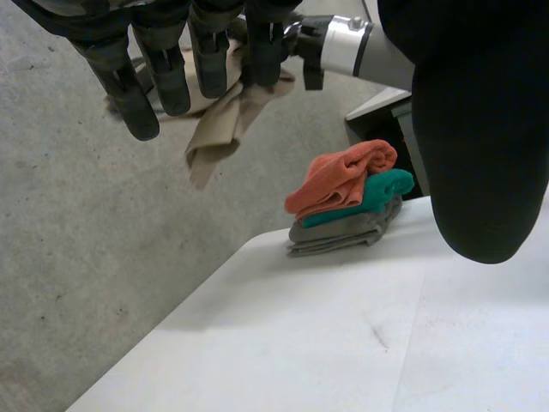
The spot at pixel <37, 57> — depth, in centimetres? Just the number.
64.4
Verify: the spot at pixel <405, 374> has smaller depth from the camera than the spot at pixel <356, 354>.
Yes.
Quick check: how far is the spot at pixel <45, 366> from the spot at pixel <405, 374>, in centimetres? Just the number.
56.8
depth from camera for the spot at pixel <284, 312>
Answer in centimetres. Just the number.
53.7
